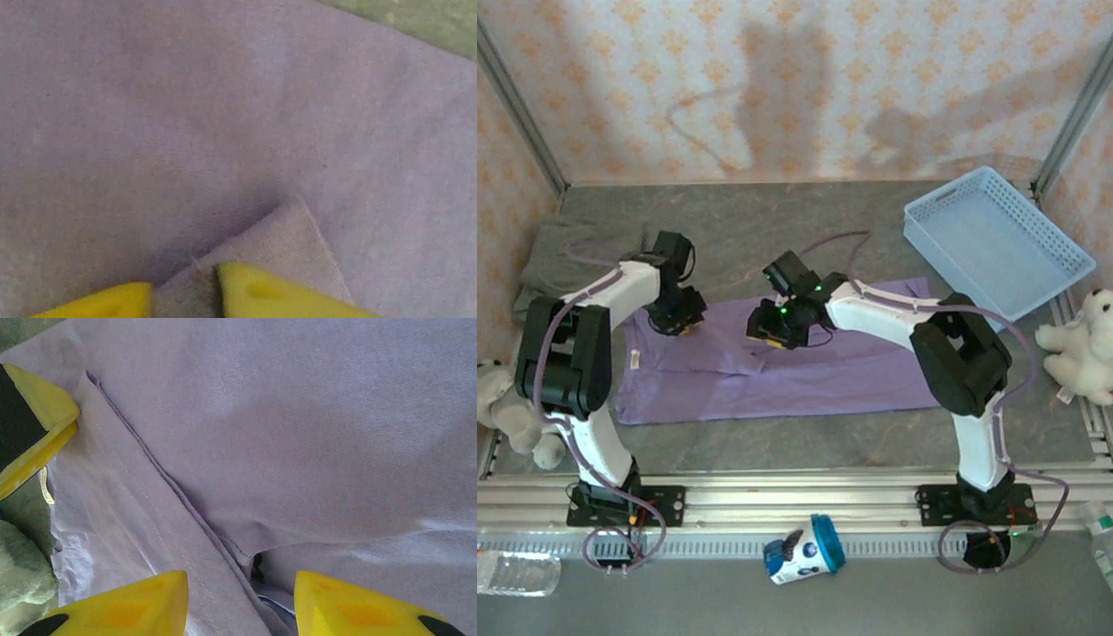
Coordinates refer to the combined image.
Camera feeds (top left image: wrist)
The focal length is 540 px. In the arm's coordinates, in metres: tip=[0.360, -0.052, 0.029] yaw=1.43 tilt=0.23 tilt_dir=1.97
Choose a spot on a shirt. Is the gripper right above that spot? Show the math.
Shirt: pixel (19, 106)
Where the gripper would land: (165, 236)
Error right in the picture: about -0.026 m
Error up in the picture: about 0.031 m
Picture right, in the arm's axes = (cos(yaw), sin(yaw)) = (cos(1.43), sin(1.43)) = (0.140, 0.990)
Picture up, in the arm's axes = (-sin(yaw), cos(yaw)) = (-0.990, 0.140)
Move = error right * picture right + error up * picture up = -0.026 * (0.140, 0.990) + 0.031 * (-0.990, 0.140) = (-0.034, -0.021) m
Goal = tip + move = (0.360, -0.052) + (-0.034, -0.021) = (0.326, -0.073) m
Distance to move = sqrt((-0.034)^2 + (-0.021)^2) = 0.040 m
Lined up (within 0.02 m)? 0.040 >= 0.02, so no
